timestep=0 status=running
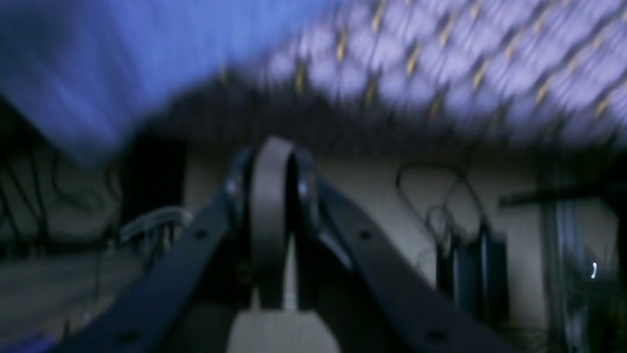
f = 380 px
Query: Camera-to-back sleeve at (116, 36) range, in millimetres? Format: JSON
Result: {"estimate_mm": 187}
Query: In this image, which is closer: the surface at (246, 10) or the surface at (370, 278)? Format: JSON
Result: {"estimate": "surface at (370, 278)"}
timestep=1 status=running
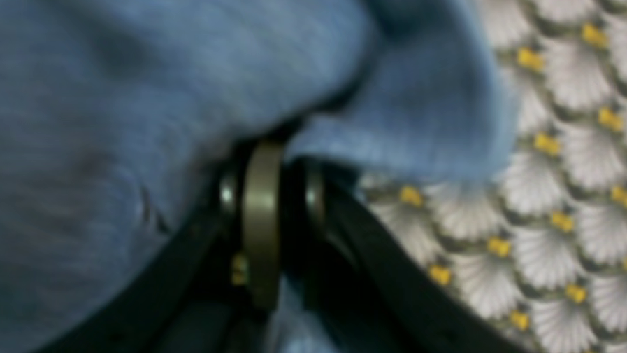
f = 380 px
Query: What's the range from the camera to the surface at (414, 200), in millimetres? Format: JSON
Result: {"estimate_mm": 123}
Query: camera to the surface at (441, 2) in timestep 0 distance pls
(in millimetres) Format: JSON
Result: {"estimate_mm": 215}
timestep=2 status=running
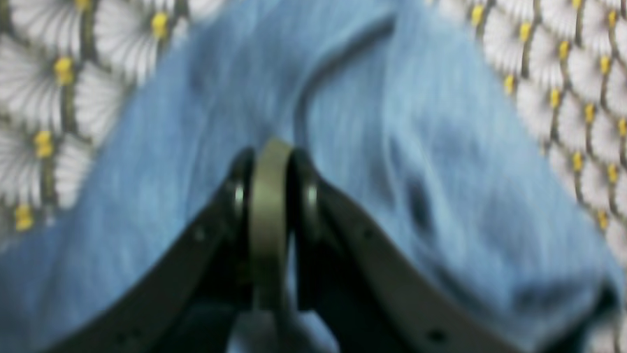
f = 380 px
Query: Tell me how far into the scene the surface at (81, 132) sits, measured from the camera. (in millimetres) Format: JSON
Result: {"estimate_mm": 139}
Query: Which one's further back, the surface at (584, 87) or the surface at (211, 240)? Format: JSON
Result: {"estimate": "surface at (584, 87)"}
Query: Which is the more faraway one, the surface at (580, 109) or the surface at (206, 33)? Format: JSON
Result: {"estimate": "surface at (580, 109)"}
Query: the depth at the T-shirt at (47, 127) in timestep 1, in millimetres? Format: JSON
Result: {"estimate_mm": 92}
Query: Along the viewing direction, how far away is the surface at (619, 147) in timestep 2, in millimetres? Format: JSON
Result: {"estimate_mm": 225}
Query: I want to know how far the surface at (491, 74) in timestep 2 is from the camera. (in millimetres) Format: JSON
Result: {"estimate_mm": 193}
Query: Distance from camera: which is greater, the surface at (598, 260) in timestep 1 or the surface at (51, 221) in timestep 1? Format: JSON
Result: {"estimate": "surface at (598, 260) in timestep 1"}
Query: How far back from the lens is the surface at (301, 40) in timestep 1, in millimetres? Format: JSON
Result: {"estimate_mm": 102}
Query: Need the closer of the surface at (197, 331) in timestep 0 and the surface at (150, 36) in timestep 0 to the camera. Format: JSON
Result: {"estimate": "surface at (197, 331) in timestep 0"}
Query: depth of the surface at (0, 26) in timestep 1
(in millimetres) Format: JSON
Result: {"estimate_mm": 94}
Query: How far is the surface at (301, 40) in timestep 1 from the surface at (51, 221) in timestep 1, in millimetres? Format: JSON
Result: {"estimate_mm": 80}
